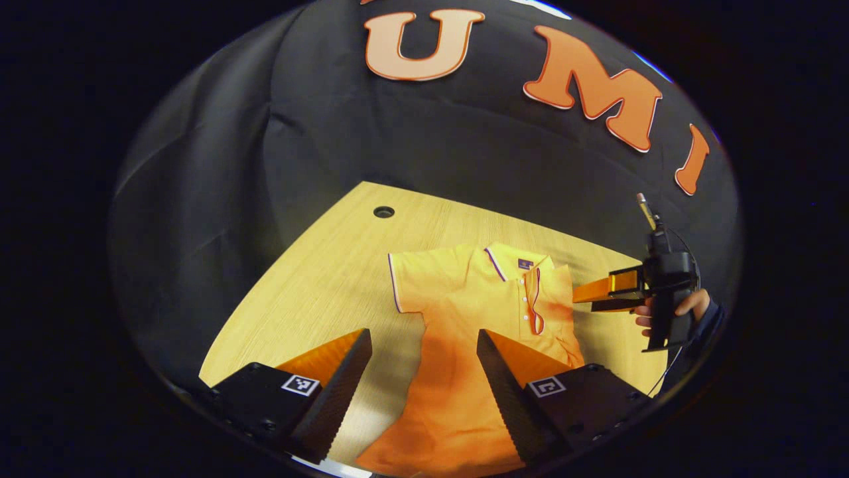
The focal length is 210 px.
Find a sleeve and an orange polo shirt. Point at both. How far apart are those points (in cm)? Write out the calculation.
Sleeve: pixel (426, 273), depth ≈ 42.0 cm
Orange polo shirt: pixel (493, 287), depth ≈ 39.8 cm
Gap across the image ≈ 13.9 cm
Depth gap = 42.0 - 39.8 = 2.2 cm
Distance = sqrt(gap across the image^2 + depth gap^2) = sqrt(13.9^2 + 2.2^2) = 14.1 cm
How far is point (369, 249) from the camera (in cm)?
45.4
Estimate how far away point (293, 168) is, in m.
0.586
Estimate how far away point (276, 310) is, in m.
0.299
